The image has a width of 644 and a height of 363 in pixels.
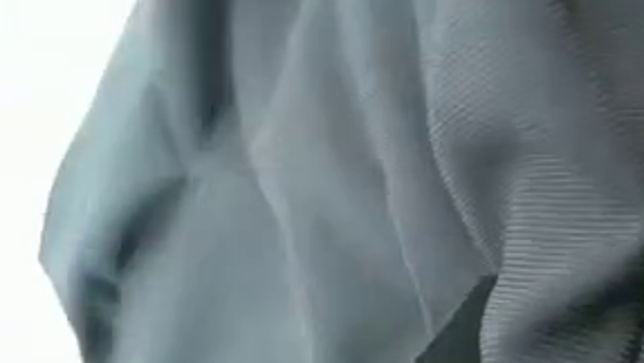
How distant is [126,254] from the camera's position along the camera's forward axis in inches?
7.98

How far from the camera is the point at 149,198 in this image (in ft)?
0.643

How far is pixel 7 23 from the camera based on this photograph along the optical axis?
50.3 cm

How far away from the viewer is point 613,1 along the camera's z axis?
0.101m

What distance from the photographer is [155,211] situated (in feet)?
0.645

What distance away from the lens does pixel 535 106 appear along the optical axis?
9.0 centimetres

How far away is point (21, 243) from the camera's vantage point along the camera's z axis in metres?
0.430

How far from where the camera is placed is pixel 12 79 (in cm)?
48.0

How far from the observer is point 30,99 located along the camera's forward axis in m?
0.457
